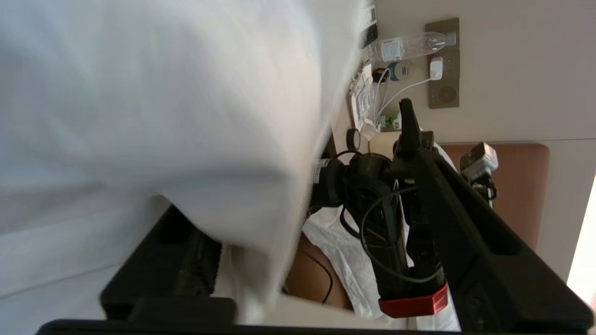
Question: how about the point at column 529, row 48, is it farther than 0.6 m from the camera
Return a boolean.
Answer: true

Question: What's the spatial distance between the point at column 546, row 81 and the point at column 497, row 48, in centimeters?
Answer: Roughly 15.4 cm in a straight line.

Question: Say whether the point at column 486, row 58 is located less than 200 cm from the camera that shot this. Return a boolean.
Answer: true

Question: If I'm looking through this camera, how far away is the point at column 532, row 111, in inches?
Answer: Around 33.5 in.

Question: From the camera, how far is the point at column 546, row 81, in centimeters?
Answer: Its depth is about 81.3 cm.

